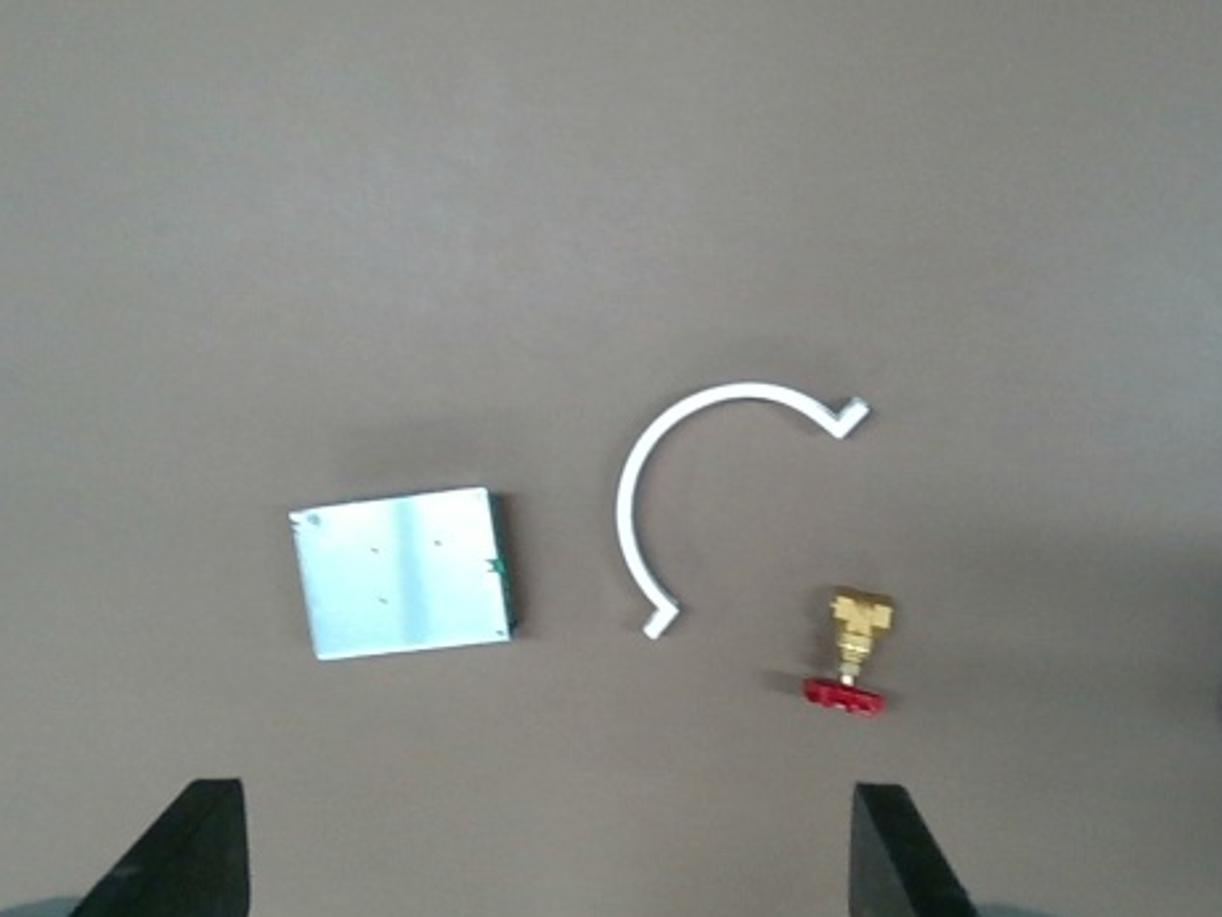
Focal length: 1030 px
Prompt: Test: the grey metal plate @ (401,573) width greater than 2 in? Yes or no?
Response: Yes

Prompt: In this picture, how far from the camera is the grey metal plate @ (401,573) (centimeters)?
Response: It's about 65.6 cm away.

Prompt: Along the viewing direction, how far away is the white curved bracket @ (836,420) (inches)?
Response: Maybe 24.8 in.

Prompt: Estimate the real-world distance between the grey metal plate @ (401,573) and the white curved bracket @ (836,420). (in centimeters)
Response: I'd say 29.0 cm.

